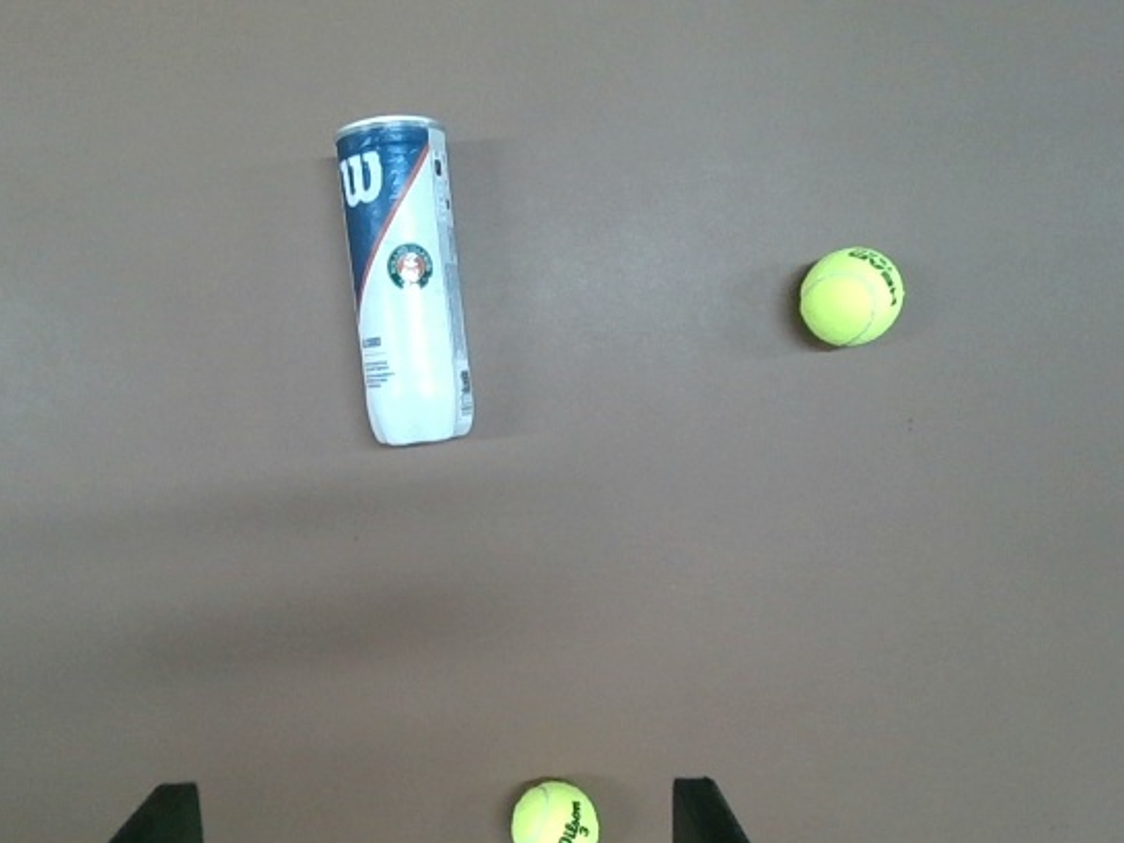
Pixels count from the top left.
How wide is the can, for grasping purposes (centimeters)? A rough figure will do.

7 centimetres

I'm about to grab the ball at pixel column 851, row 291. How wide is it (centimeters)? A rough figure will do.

7 centimetres

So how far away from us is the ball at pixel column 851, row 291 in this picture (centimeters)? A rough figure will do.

54 centimetres

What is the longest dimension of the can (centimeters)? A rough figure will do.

21 centimetres

